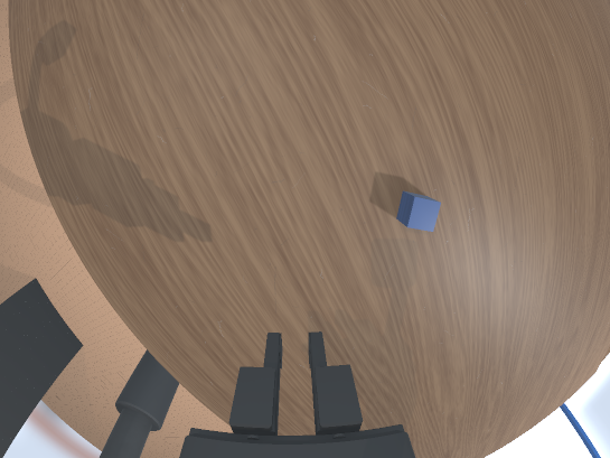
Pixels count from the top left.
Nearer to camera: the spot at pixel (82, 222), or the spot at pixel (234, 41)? The spot at pixel (234, 41).
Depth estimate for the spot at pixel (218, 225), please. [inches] 8.1 inches.
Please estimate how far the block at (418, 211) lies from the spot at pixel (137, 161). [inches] 9.2 inches.
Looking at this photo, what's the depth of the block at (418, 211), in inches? 7.1 inches.
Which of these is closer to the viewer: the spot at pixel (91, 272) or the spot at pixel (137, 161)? The spot at pixel (137, 161).
